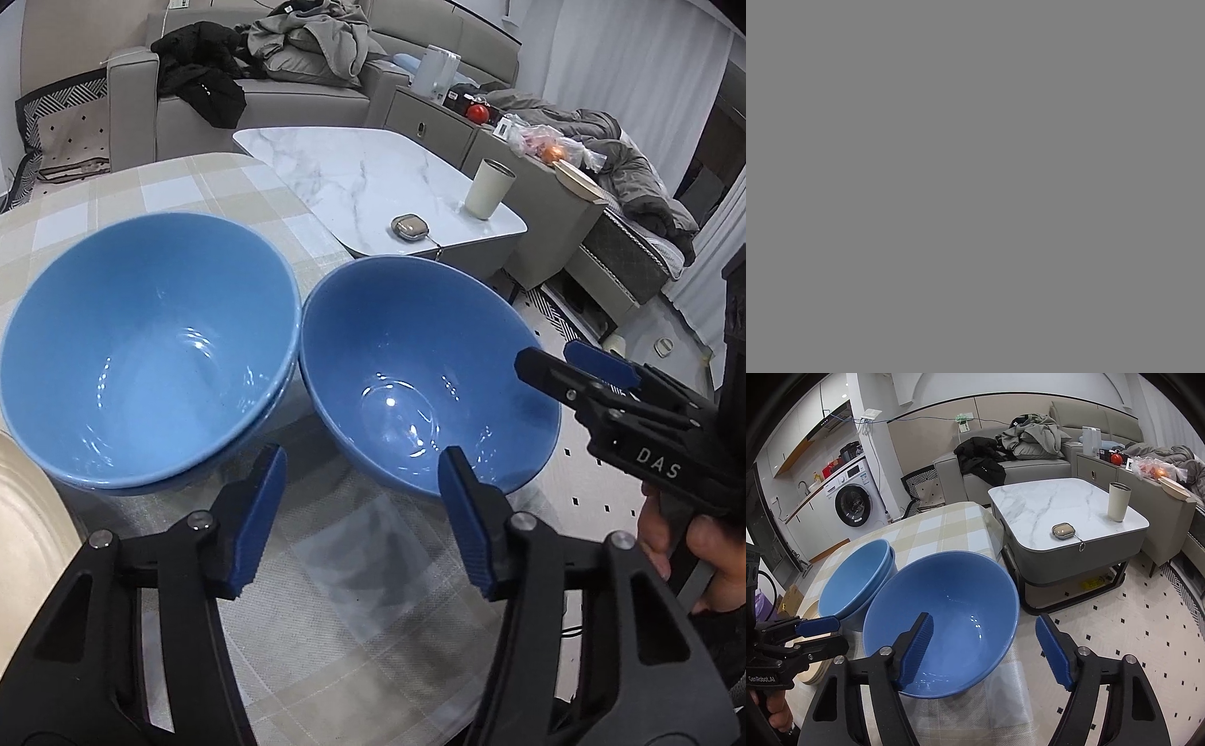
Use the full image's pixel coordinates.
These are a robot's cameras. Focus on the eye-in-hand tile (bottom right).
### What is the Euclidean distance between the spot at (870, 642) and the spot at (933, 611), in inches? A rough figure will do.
4 in

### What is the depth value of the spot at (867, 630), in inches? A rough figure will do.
6 in

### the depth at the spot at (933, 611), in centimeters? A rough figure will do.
22 cm

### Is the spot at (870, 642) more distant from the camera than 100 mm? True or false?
true

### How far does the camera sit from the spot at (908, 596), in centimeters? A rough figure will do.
22 cm

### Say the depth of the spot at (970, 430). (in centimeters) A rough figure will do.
159 cm

